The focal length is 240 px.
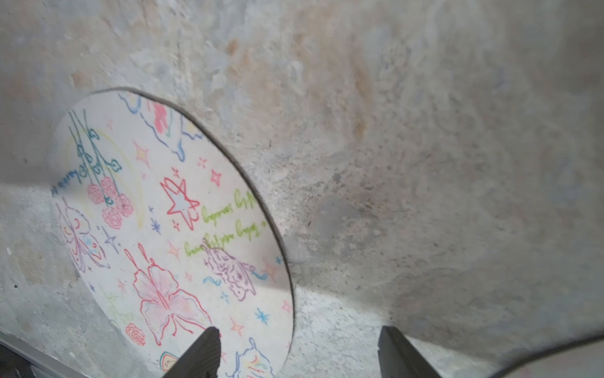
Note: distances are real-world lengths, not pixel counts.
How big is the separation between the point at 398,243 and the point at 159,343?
0.183 meters

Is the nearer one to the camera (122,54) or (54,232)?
(122,54)

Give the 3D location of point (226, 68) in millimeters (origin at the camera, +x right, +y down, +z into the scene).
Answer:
(-29, -43, 93)

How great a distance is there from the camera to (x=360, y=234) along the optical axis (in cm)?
9.3

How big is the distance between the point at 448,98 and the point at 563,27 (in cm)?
2.7

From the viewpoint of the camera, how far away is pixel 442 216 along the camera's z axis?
0.266ft

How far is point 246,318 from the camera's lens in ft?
0.419

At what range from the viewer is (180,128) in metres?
0.108

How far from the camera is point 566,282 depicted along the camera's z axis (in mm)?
74

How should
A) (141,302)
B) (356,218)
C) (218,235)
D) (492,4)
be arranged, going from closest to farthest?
(492,4) < (356,218) < (218,235) < (141,302)

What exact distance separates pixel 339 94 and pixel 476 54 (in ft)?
0.128

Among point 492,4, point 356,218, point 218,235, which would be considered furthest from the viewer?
point 218,235

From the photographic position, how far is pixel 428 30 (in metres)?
0.070

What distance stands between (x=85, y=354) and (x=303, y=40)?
1.056 ft

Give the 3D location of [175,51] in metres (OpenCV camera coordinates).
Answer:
(-0.052, -0.052, 0.099)

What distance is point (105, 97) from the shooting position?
0.391 ft

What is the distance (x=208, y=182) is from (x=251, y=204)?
23 mm

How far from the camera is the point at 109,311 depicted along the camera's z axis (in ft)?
0.585

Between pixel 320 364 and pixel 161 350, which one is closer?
pixel 320 364

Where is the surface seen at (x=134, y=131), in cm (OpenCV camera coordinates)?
(-8.3, -2.7, 11.8)

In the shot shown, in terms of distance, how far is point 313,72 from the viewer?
0.273 feet

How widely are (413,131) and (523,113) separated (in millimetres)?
28

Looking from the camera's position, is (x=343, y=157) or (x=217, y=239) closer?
(x=343, y=157)
